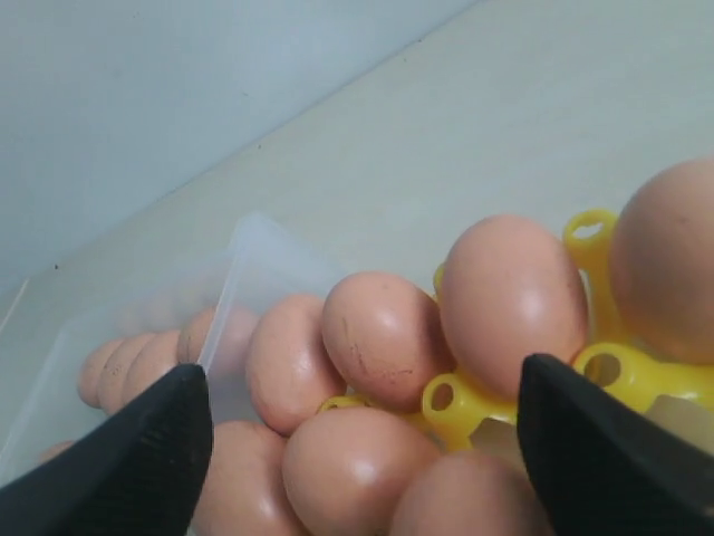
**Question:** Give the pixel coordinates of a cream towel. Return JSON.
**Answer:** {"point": null}

**Question:** What is the distance between the camera and point (568, 307) (centimeters)? Return JSON.
**Answer:** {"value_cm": 15.1}

**Question:** Please tell me the depth of point (575, 229) as seen from the camera. [centimeters] Return JSON.
**Answer:** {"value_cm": 17.4}

**Question:** Say the depth of the tray eggs @ (386, 334). [centimeters] Return JSON.
**Answer:** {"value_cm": 17.8}

